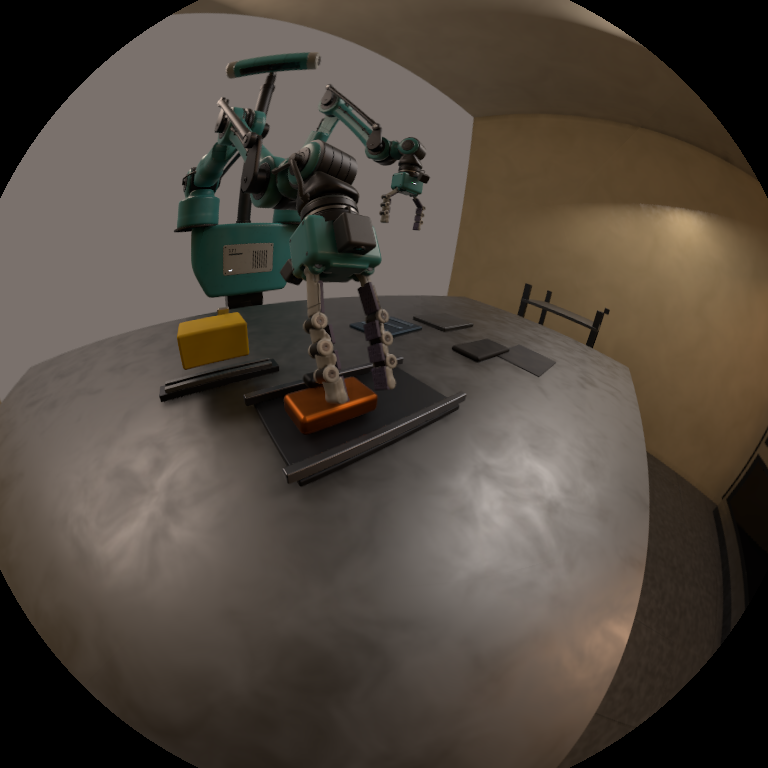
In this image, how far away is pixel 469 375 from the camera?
42.3cm

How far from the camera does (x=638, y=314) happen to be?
1.373 meters

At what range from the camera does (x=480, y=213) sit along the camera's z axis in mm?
2269

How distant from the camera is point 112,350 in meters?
0.338

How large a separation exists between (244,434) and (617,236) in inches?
108.94

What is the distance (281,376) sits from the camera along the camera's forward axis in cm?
34.2

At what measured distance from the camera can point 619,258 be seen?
1.364 meters

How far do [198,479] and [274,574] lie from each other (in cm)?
11.0

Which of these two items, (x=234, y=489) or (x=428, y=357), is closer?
(x=234, y=489)

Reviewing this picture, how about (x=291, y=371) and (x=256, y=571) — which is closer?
(x=256, y=571)

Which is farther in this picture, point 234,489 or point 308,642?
point 234,489

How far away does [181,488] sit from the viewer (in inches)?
6.25

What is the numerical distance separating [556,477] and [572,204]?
105.60 inches

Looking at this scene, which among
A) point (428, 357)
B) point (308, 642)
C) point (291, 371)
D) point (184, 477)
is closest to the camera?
point (308, 642)

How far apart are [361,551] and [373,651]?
0.073m

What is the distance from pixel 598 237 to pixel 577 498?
2548 mm

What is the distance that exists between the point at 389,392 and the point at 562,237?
2571 mm

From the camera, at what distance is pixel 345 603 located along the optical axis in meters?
0.116

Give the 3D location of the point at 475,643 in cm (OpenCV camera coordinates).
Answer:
(5.6, 16.0, 9.3)

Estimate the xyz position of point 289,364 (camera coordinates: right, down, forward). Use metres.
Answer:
(-0.145, -0.030, 0.376)

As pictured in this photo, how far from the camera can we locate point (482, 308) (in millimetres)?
1089

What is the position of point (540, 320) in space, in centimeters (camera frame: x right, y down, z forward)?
(120.0, -48.7, 167.9)

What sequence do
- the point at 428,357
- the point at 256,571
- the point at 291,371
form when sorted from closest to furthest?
the point at 256,571 → the point at 291,371 → the point at 428,357
